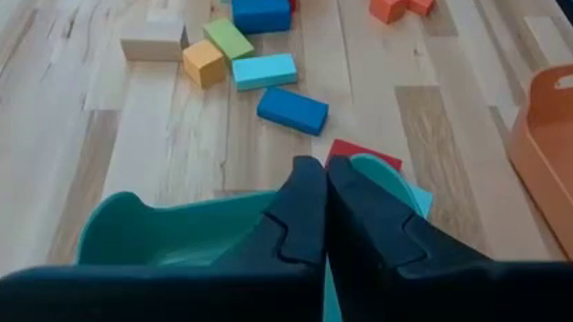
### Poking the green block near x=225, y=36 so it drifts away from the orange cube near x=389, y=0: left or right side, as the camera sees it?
right

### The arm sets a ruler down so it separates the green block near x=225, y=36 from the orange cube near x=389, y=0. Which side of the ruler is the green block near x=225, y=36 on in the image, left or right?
left

